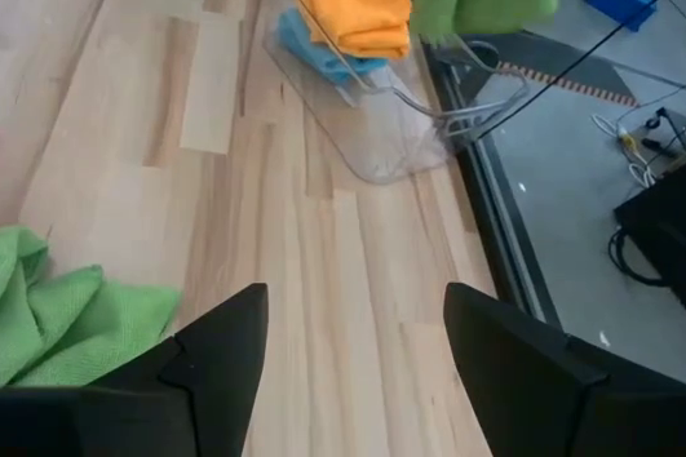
Which is closer, the green towel @ (9, 328) or the blue towel @ (317, 54), to the gripper fingertips?
(A) the blue towel (B) the green towel
(B) the green towel
What's the remaining forward stroke to the cloth @ (362, 18)?
(A) 636 mm (B) 2136 mm (C) 1165 mm (D) 347 mm
(D) 347 mm
